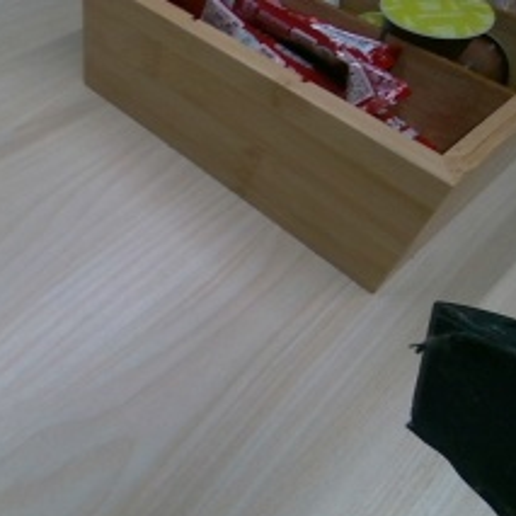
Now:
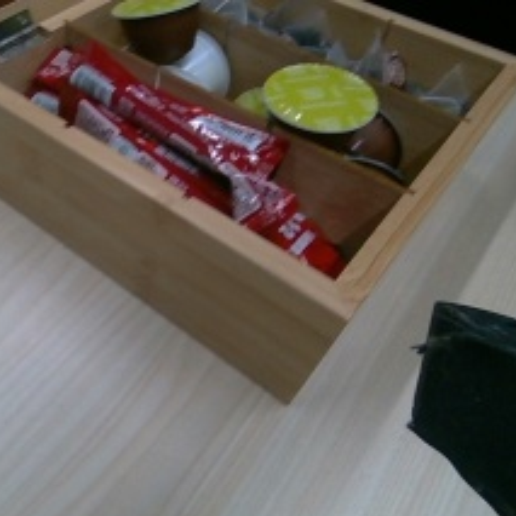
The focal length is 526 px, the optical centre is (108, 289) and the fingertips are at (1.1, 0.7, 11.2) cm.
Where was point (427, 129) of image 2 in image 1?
out of view
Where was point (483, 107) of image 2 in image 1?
out of view
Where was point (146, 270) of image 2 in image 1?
[250, 160]
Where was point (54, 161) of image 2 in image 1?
[176, 52]
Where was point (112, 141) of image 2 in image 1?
[236, 33]
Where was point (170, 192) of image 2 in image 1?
[289, 76]
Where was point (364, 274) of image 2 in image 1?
[470, 153]
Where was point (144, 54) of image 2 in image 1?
out of view
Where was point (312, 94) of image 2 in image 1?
[429, 6]
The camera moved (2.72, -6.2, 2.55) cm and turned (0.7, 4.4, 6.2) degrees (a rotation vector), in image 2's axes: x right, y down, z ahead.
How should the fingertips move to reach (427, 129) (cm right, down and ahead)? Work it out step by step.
Same point in image 1: out of view, so can't triangulate
Estimated depth ≈ 27.0 cm
Right of the camera ≈ 16.5 cm
Down from the camera ≈ -8.3 cm
From the fingertips = (right, down, depth) − fingertips = (16.5, -8.3, 27.0) − (1.1, 0.7, 11.2) = (15.4, -9.0, 15.8) cm
Between the fingers? no
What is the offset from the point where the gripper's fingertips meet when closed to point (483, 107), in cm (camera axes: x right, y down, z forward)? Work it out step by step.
Same point in image 1: out of view, so can't triangulate
Estimated depth ≈ 26.2 cm
Right of the camera ≈ 18.9 cm
Down from the camera ≈ -9.2 cm
From the fingertips = (right, down, depth) − fingertips = (18.9, -9.2, 26.2) − (1.1, 0.7, 11.2) = (17.8, -9.9, 15.0) cm
Between the fingers? no
